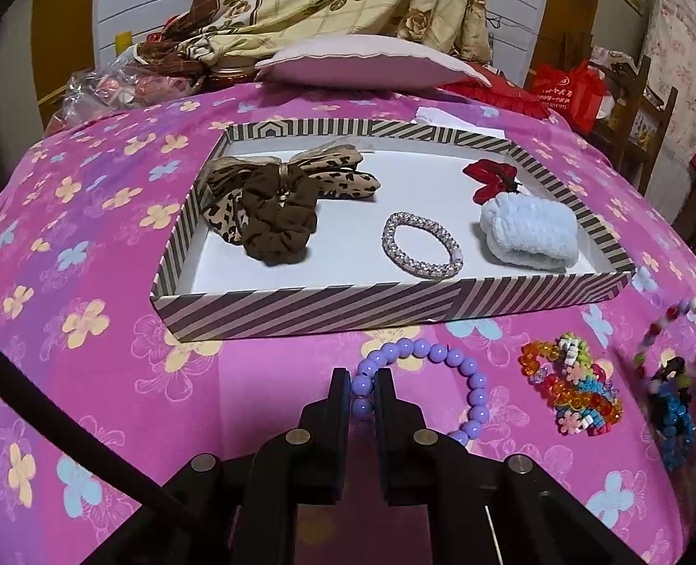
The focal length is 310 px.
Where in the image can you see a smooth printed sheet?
(89, 363)

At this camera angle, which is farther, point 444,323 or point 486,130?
point 486,130

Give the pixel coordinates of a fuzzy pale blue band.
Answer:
(530, 232)

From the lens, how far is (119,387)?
12.4 centimetres

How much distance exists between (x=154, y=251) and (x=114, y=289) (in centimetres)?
4.2

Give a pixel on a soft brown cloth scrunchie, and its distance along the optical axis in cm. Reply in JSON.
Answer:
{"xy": [275, 214], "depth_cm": 19.1}

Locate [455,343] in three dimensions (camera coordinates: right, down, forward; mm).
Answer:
(60, 33, 160)

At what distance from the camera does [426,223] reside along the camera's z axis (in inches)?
8.68

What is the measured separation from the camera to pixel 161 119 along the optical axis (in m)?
0.399

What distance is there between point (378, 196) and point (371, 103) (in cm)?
32.3

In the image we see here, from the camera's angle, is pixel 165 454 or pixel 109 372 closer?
pixel 165 454

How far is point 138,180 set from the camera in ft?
0.865

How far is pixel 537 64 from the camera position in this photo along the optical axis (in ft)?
3.039

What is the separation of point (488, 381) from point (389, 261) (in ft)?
0.317

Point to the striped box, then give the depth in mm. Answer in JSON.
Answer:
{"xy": [314, 308], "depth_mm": 137}

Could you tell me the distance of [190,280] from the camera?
0.550 feet

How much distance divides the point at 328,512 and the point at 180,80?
89.8 centimetres

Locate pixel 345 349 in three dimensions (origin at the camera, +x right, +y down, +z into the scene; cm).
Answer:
(-0.1, 3.4, 15.3)

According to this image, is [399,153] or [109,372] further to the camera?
[399,153]

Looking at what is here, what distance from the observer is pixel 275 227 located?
18.6cm

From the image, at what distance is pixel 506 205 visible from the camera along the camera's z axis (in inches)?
7.57
